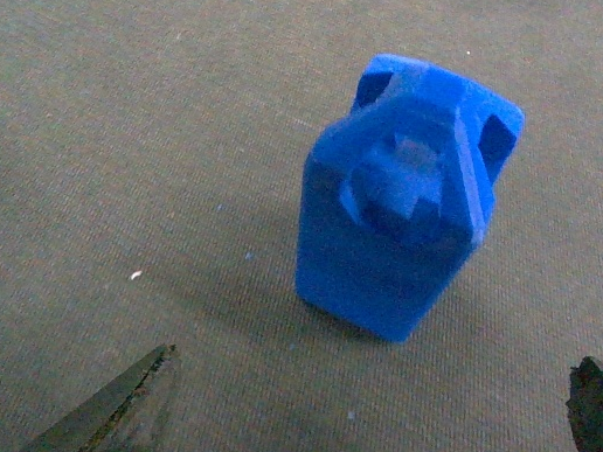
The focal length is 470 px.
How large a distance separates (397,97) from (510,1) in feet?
0.869

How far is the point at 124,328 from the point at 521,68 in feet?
0.853

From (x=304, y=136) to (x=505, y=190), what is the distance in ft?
0.337

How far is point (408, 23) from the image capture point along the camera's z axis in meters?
0.292

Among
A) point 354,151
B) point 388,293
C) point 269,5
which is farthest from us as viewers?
point 269,5

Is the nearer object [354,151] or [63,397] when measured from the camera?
[354,151]

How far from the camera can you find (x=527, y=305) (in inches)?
7.55

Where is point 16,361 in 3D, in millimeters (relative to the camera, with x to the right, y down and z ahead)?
(-102, 49, 172)

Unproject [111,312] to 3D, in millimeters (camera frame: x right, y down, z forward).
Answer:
(-73, 33, 183)

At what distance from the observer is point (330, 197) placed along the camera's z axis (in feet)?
0.407

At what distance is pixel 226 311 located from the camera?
18.5 cm

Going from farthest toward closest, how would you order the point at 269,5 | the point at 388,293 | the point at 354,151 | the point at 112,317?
the point at 269,5 → the point at 112,317 → the point at 388,293 → the point at 354,151

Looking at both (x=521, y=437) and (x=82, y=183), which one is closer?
(x=521, y=437)

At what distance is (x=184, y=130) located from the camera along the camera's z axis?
23.3 centimetres

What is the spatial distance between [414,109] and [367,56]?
0.576ft

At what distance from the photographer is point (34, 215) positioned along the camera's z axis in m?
0.204

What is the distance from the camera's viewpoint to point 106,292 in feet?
0.614

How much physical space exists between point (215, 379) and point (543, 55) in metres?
0.271

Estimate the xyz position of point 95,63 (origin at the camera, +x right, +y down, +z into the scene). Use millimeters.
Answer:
(-108, -85, 254)

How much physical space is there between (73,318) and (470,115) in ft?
0.517

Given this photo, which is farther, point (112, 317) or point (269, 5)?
point (269, 5)

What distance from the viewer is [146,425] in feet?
0.278

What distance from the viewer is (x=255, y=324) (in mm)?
182
